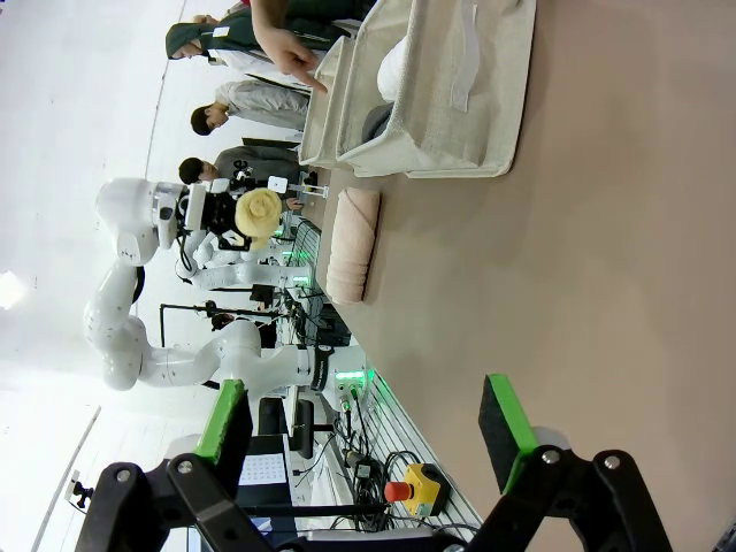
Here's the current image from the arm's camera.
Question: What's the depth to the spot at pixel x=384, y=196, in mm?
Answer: About 737 mm

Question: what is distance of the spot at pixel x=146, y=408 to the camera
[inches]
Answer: About 148.2 in

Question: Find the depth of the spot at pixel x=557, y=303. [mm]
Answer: About 308 mm

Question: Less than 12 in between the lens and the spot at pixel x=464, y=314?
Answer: No

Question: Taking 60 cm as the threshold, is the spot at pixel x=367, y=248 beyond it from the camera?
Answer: Yes

